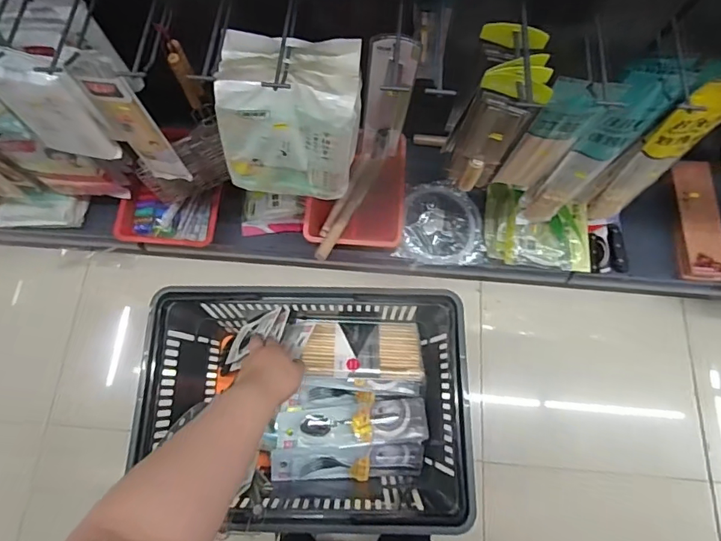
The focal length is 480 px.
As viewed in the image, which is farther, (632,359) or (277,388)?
(632,359)

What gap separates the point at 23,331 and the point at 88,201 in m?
0.85

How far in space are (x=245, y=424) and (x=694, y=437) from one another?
1.32 m

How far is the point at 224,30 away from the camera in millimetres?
652

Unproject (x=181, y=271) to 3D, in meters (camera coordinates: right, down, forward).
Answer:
(-0.561, -0.002, 1.483)

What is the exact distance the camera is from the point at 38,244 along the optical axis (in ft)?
4.23

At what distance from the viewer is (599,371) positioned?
1636 mm

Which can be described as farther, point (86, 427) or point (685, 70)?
point (86, 427)

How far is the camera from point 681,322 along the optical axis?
144.0 cm

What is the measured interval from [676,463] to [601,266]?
57.5 cm

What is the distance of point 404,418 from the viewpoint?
2.651 ft

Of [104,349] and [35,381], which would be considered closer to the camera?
[104,349]

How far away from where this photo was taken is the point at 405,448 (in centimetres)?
81.3

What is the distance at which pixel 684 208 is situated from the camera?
4.226 ft

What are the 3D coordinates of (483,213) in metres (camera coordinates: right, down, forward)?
(0.337, -0.163, 1.310)

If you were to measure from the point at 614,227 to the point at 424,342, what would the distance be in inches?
29.37

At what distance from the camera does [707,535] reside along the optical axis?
4.234 feet

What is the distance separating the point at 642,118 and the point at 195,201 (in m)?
1.03

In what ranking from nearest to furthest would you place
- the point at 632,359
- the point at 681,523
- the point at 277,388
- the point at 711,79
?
the point at 277,388
the point at 711,79
the point at 681,523
the point at 632,359

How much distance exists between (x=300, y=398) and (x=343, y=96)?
49.3 cm

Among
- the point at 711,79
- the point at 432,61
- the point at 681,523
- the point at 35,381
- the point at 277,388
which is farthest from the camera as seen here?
the point at 35,381

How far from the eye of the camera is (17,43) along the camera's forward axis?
662mm

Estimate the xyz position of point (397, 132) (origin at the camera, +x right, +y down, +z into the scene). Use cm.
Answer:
(7.1, -27.3, 90.7)
